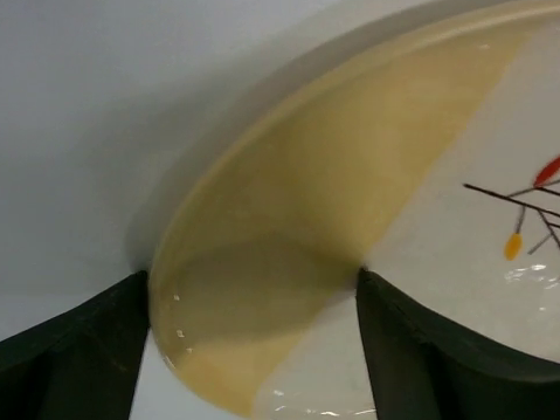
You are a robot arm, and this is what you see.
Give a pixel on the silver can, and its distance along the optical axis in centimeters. no silver can in this image
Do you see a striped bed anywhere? no
Find the yellow plate. Give the pixel, then the depth in centimeters. (386, 177), 12 cm
